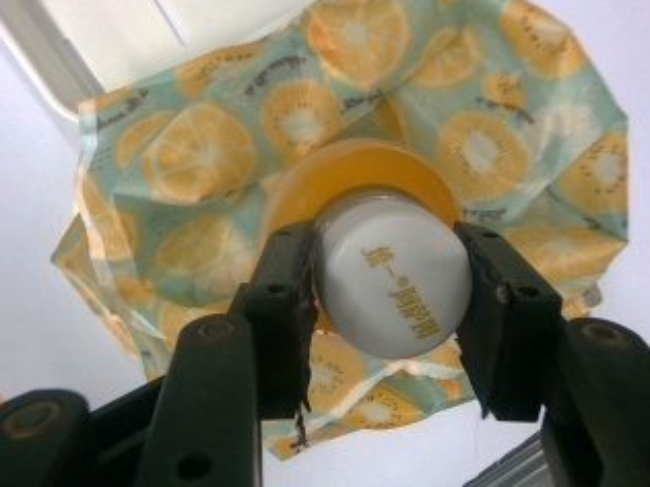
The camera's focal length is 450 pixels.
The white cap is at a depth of nine centimetres.
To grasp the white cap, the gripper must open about three centimetres.
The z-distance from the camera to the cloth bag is nineteen centimetres.
